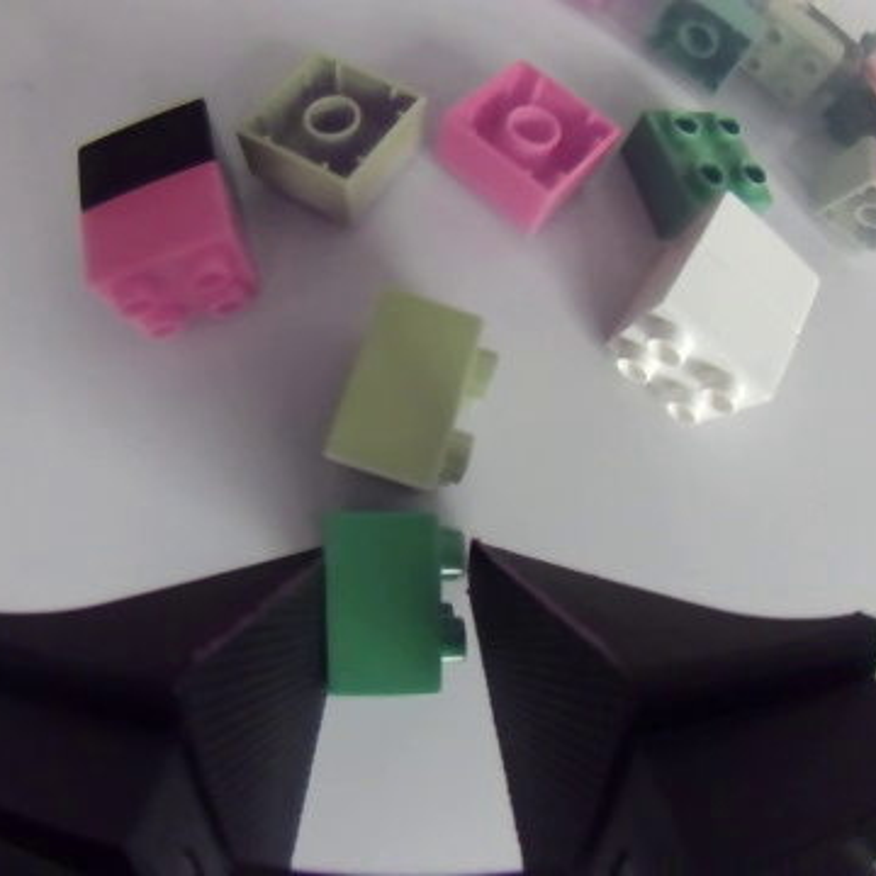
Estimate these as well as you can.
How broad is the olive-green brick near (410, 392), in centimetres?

Looks like 2.0 centimetres.

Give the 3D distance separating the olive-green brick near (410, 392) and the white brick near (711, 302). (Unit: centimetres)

Roughly 6.5 centimetres in a straight line.

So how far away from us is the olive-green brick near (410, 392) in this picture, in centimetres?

Estimated at 9.2 centimetres.

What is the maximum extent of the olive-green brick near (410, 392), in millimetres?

Looks like 31 millimetres.

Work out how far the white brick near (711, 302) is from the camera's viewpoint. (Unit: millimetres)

About 100 millimetres.

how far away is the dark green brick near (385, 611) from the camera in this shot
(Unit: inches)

3.4 inches from the camera.

